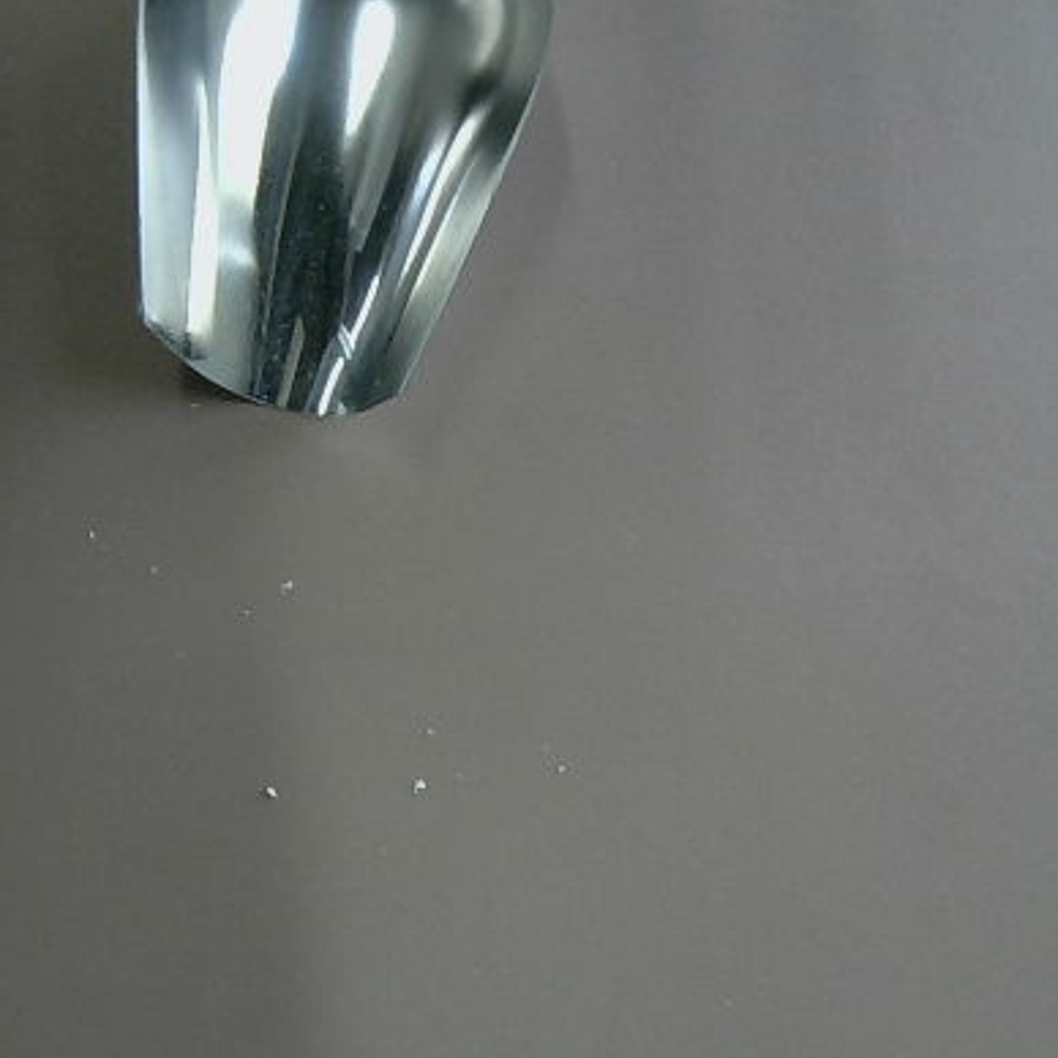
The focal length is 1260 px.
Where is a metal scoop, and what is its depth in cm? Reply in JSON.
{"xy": [344, 12], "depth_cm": 31.1}
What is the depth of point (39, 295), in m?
0.332
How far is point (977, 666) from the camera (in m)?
0.346
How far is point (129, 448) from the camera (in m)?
0.334
